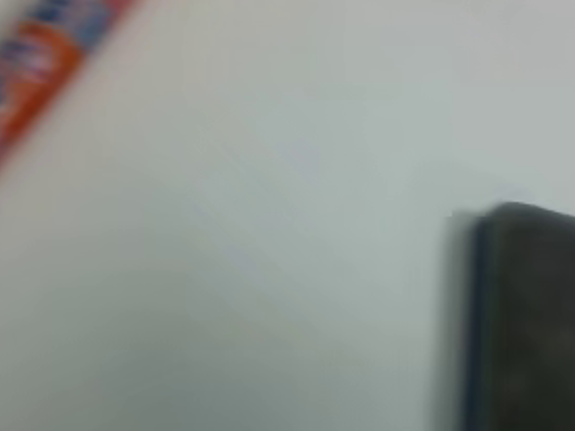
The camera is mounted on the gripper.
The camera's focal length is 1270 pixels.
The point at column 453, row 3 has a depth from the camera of 24 inches.
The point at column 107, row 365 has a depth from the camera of 19 inches.
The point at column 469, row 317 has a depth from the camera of 22 inches.
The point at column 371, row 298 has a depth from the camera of 21 inches.
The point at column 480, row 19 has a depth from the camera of 24 inches.
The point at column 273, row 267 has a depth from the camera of 21 inches.
